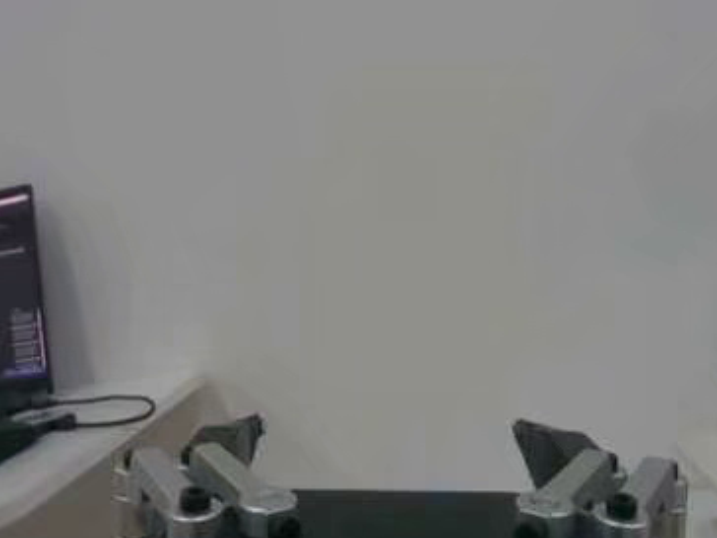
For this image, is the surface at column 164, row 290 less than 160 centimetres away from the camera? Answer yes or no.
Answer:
Yes.
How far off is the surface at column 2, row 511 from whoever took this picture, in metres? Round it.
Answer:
Maybe 0.45 metres.
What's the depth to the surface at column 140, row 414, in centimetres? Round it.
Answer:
Its depth is about 60 centimetres.
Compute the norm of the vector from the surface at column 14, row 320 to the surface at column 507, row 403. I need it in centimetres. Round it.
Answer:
About 58 centimetres, straight-line.
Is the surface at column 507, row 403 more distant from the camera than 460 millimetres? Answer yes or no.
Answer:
Yes.
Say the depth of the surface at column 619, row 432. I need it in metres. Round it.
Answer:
It's roughly 0.69 metres from the lens.
